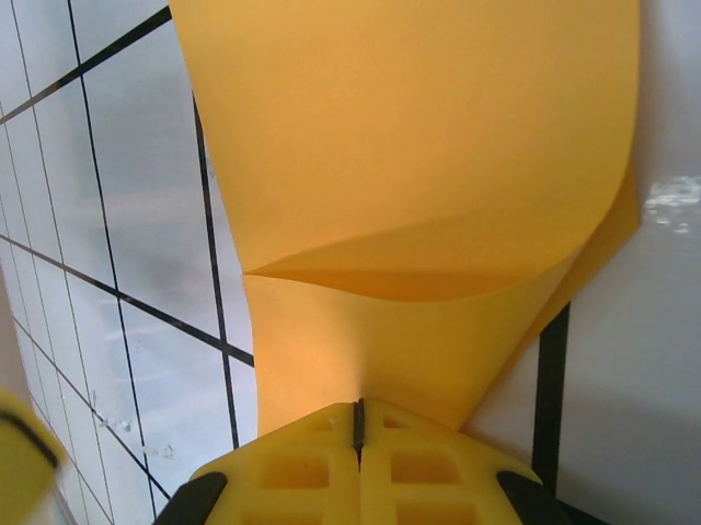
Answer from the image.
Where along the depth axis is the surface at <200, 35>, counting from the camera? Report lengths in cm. 11.1 cm.
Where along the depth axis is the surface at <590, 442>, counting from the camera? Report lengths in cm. 6.2 cm.
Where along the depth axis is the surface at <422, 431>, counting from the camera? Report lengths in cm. 7.5 cm.
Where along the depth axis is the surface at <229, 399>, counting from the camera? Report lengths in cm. 14.3 cm.
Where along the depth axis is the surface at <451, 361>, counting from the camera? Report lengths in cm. 7.7 cm.
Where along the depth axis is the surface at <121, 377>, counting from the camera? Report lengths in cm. 23.0 cm.
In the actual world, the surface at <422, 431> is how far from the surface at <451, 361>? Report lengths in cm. 1.3 cm.
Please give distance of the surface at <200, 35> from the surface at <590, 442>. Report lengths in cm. 12.2 cm.
